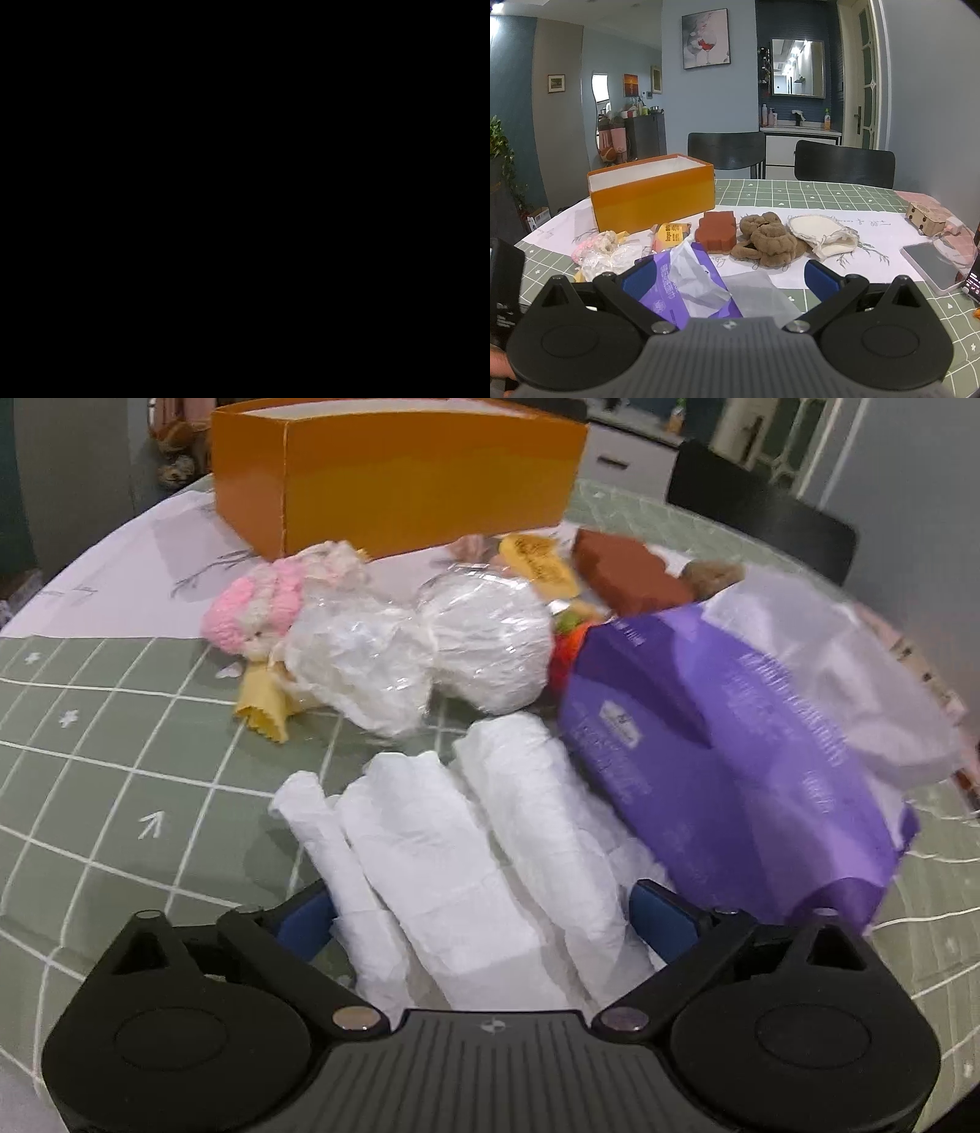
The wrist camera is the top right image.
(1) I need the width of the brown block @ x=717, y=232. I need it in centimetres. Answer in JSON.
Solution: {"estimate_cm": 7.6}
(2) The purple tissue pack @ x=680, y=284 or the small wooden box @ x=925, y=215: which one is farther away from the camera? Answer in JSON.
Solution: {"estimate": "small wooden box"}
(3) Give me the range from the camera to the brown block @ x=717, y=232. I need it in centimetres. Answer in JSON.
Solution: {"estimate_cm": 41.3}
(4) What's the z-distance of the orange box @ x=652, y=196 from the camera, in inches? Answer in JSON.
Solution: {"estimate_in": 18.8}
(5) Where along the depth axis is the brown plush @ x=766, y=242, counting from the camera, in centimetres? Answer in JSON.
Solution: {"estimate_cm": 36.2}
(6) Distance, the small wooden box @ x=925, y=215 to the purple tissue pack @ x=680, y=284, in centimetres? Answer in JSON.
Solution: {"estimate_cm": 56.9}
